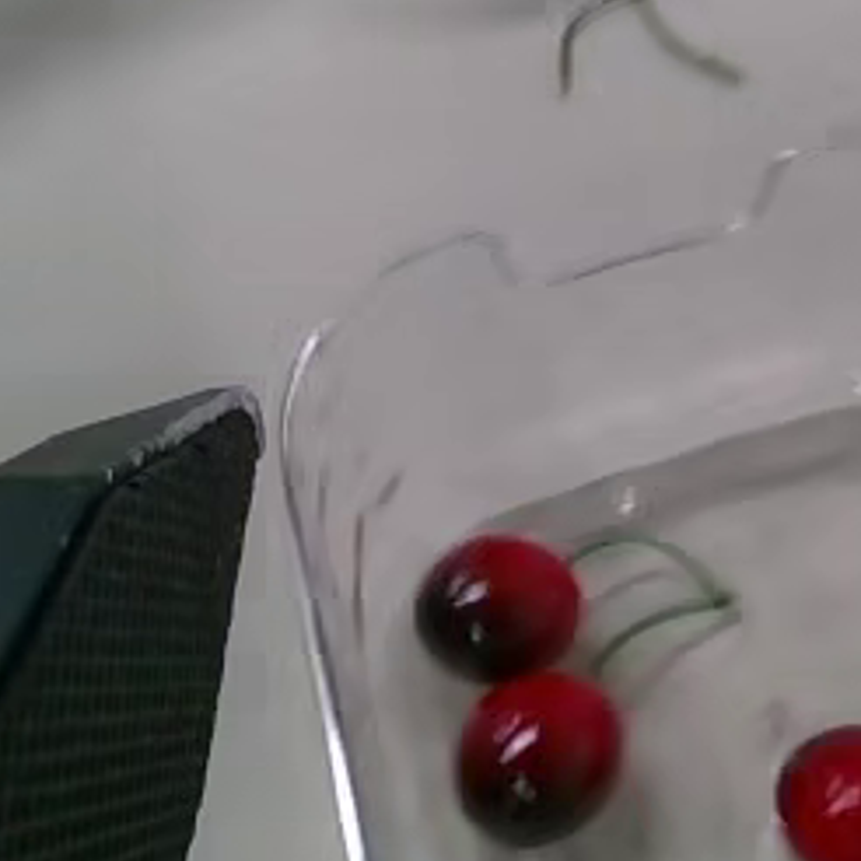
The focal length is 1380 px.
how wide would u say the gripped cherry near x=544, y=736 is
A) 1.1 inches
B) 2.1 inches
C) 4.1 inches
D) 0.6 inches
A) 1.1 inches
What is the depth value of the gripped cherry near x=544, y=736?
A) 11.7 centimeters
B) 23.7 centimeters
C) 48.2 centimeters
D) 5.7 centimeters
B) 23.7 centimeters
